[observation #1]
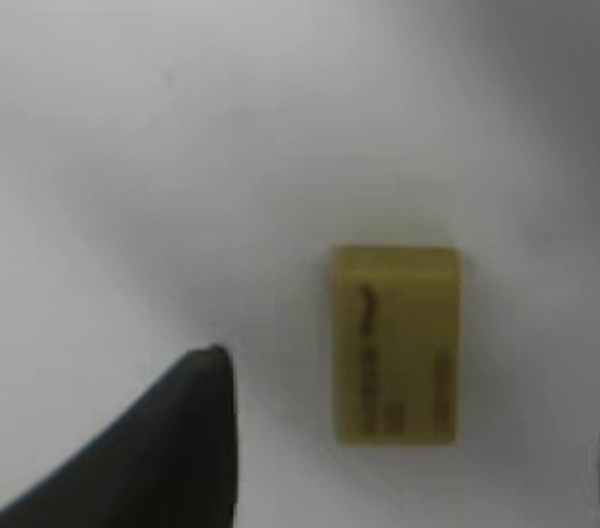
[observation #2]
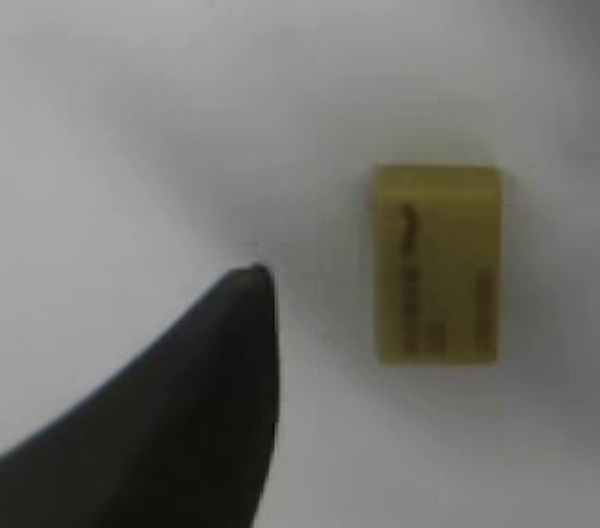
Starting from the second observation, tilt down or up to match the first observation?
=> up
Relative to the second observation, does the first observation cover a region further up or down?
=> up
